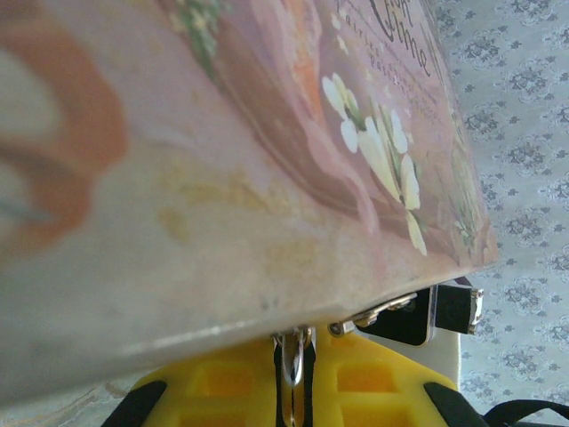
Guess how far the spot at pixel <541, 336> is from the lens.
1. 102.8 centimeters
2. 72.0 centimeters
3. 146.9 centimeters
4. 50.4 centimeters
3
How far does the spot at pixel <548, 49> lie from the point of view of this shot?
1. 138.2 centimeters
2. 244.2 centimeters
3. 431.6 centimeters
1
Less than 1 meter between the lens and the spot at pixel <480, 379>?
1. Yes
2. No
2
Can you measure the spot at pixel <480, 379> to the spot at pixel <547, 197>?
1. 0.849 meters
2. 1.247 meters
1
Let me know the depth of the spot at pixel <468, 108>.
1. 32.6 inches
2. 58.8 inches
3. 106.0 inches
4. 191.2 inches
2
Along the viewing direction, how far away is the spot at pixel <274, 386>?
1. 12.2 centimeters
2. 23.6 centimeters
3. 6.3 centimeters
3
